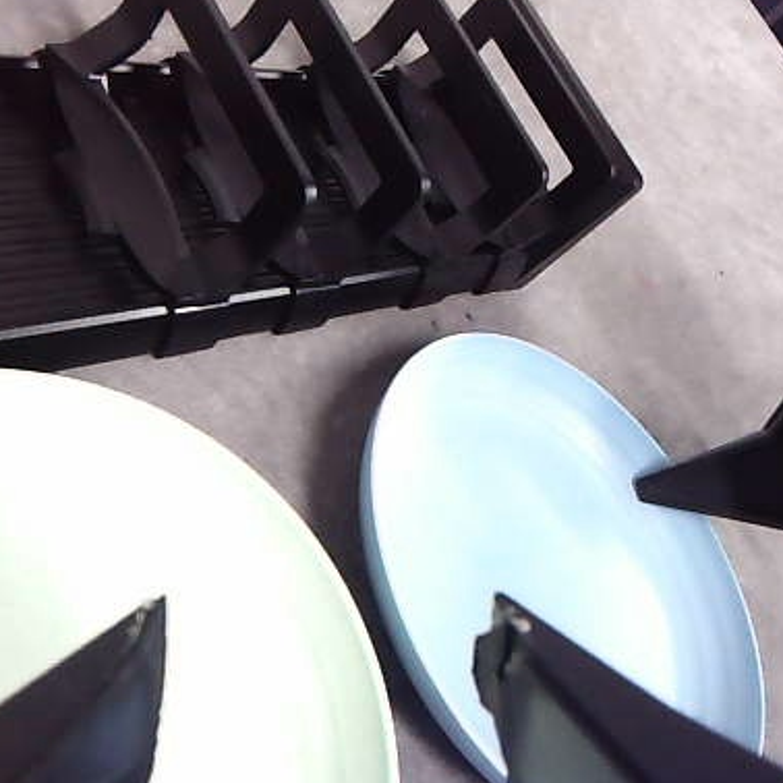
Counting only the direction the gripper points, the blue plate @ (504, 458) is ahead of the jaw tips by 25.5 cm.
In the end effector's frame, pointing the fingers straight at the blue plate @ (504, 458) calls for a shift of 7.4 cm right and 7.6 cm down.
